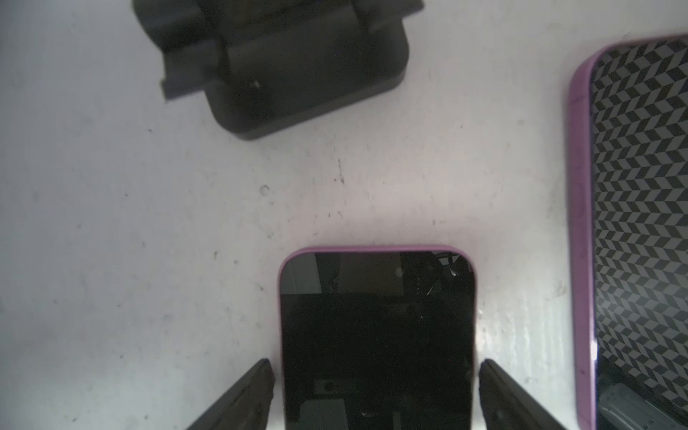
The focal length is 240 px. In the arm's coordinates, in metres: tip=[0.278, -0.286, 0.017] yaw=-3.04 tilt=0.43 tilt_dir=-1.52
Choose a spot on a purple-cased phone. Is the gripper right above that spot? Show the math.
Purple-cased phone: pixel (375, 316)
Where the gripper would land: (369, 374)
Gap right in the image ≈ 0.002 m
Gap up in the image ≈ 0.022 m
Image right, in the arm's axes = (cos(yaw), sin(yaw)) = (cos(-3.04), sin(-3.04)) = (-0.995, -0.101)
Image up, in the arm's axes = (-sin(yaw), cos(yaw)) = (0.101, -0.995)
Move = gap right * image right + gap up * image up = 0.002 * (-0.995, -0.101) + 0.022 * (0.101, -0.995) = (0.000, -0.022) m
Goal = tip + move = (0.278, -0.286) + (0.000, -0.022) = (0.278, -0.308) m
Distance to move = sqrt(0.000^2 + (-0.022)^2) = 0.022 m
Lined up (within 0.02 m)? 0.022 >= 0.02, so no
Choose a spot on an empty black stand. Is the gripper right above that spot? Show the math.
Empty black stand: pixel (278, 67)
Where the gripper would land: (369, 374)
Gap right in the image ≈ -0.030 m
Gap up in the image ≈ 0.103 m
Image right, in the arm's axes = (cos(yaw), sin(yaw)) = (cos(-3.04), sin(-3.04)) = (-0.995, -0.101)
Image up, in the arm's axes = (-sin(yaw), cos(yaw)) = (0.101, -0.995)
Move = gap right * image right + gap up * image up = -0.030 * (-0.995, -0.101) + 0.103 * (0.101, -0.995) = (0.040, -0.099) m
Goal = tip + move = (0.278, -0.286) + (0.040, -0.099) = (0.318, -0.385) m
Distance to move = sqrt(0.040^2 + (-0.099)^2) = 0.107 m
Lined up (within 0.02 m)? 0.107 >= 0.02, so no
